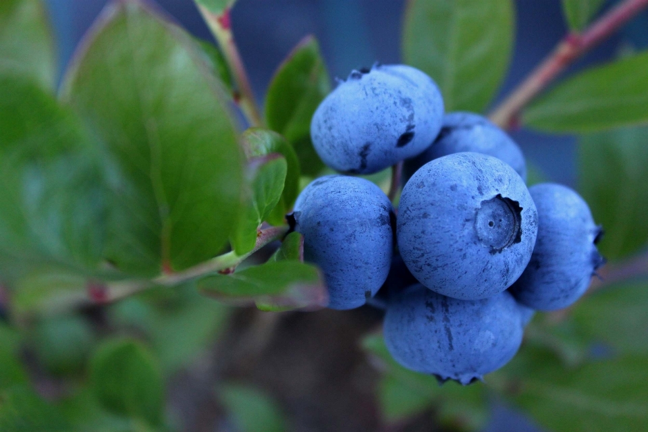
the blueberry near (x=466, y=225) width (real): 0.014 m.
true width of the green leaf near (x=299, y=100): 0.007 m.
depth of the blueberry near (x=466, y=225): 0.075 m.
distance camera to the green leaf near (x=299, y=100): 0.104 m.
